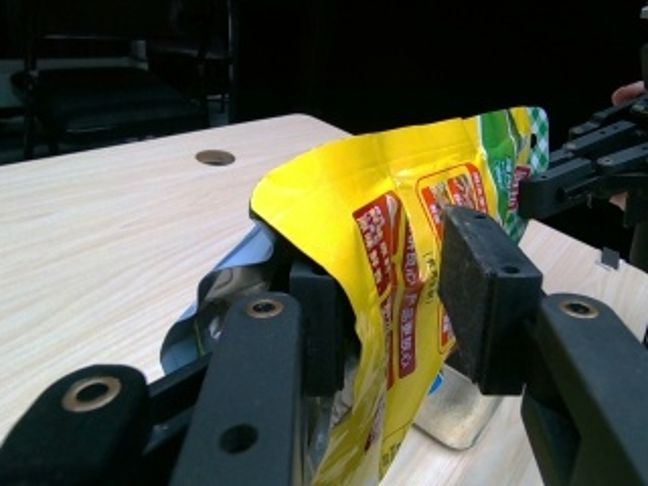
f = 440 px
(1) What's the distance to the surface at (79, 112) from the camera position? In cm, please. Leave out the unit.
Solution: 114.2
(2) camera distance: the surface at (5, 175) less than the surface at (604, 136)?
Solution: no
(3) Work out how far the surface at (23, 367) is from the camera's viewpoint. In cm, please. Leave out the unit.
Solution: 29.3
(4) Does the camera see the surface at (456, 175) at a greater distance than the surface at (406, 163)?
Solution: yes
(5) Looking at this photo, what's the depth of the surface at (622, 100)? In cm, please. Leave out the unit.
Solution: 26.1
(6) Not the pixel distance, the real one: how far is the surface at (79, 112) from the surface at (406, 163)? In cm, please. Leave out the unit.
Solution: 122.5
